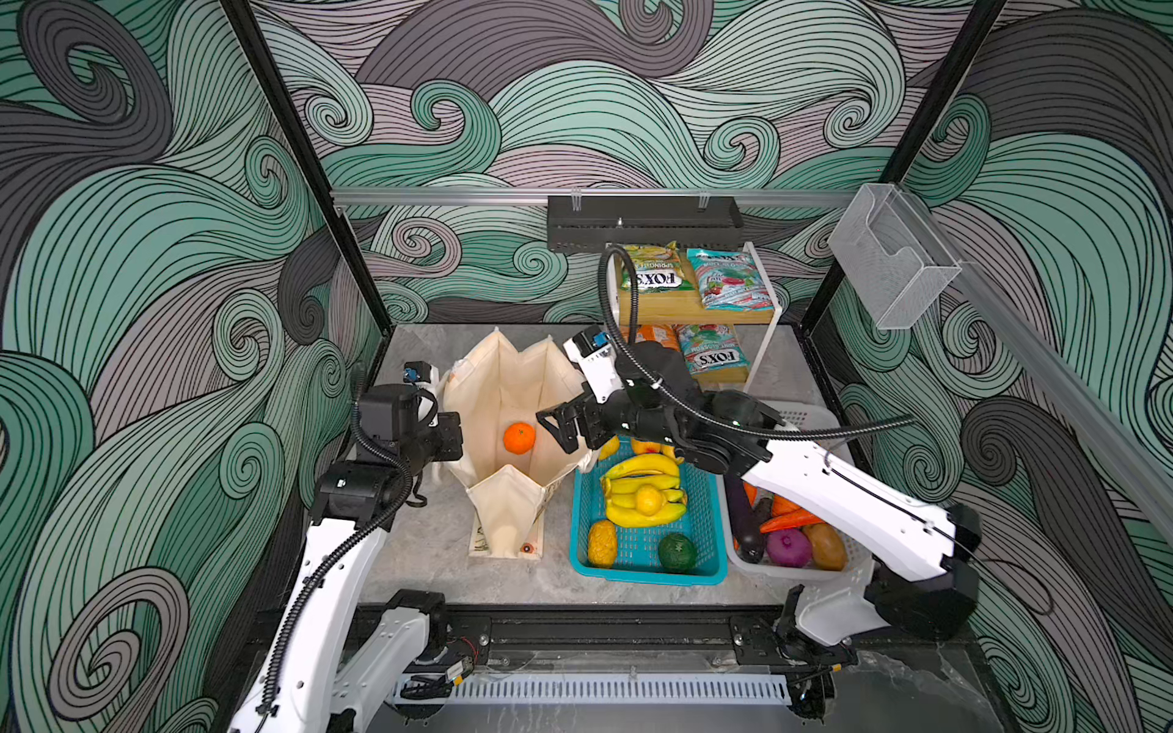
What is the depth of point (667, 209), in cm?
97.0
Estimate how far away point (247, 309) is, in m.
0.762
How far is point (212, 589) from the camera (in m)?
0.687
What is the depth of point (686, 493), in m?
0.894
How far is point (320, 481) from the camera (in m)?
0.468
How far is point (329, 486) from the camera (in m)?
0.467
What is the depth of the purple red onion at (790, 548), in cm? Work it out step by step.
True size ≈ 8.2 cm
Edge pixels: (768, 553), (812, 544)
Size in pixels = √((812 - 768)² + (553 - 544)²) = 45 px
Focal length ≈ 440 px
Depth = focal length · true size / size in pixels = 440 · 8.2 / 45 = 80.2 cm
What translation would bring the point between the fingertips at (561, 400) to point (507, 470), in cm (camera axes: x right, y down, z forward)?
-7.9, 10.5, 1.0
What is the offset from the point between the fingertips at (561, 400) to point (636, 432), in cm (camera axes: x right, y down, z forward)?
9.3, 2.7, -12.4
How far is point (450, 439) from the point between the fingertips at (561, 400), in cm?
16.8
